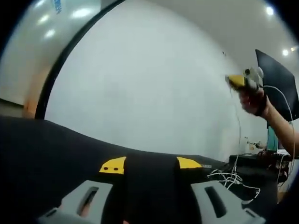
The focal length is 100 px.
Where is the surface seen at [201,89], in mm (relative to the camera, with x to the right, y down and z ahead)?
(470, -205, 825)

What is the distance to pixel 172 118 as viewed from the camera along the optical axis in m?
0.682

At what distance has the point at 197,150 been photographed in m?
0.747

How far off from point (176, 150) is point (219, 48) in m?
1.757

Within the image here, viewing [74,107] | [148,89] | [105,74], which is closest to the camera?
[74,107]

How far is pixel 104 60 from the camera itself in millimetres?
550

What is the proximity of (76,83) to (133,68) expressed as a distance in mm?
377

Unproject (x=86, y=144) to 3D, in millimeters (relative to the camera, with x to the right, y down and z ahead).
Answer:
(-254, 130, 341)

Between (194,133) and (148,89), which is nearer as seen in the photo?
(148,89)

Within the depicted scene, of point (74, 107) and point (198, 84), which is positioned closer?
point (74, 107)

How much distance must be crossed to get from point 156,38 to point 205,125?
2.870 feet

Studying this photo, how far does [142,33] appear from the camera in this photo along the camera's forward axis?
0.666 metres

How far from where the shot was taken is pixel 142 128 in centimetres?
60.1

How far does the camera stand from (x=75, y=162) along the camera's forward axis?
0.174 meters

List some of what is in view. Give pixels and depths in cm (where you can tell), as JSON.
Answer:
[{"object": "white wall", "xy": [149, 93], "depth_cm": 64.0}, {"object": "black screen", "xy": [279, 84]}, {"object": "black desk", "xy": [39, 157]}]

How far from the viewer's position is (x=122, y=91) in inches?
22.72

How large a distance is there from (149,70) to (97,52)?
0.385 m

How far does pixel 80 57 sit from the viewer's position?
0.489 m
